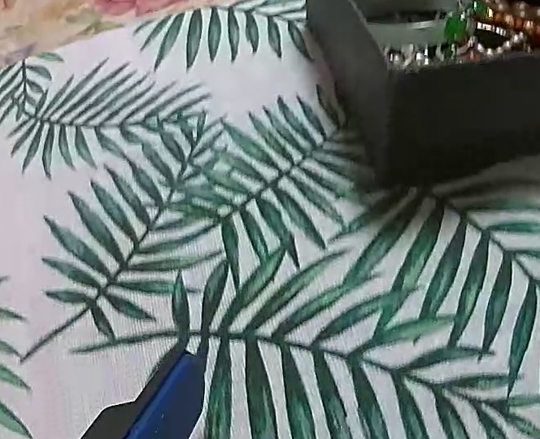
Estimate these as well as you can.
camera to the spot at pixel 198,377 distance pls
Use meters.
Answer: about 0.119 meters
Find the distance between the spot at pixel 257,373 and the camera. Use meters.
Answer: about 0.149 meters
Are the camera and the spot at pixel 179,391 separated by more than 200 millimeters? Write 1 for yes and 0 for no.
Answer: 0
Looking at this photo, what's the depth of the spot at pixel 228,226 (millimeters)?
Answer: about 183 millimeters
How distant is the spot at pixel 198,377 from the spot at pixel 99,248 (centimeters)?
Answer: about 8.5 centimeters
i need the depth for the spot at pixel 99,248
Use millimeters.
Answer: about 184 millimeters
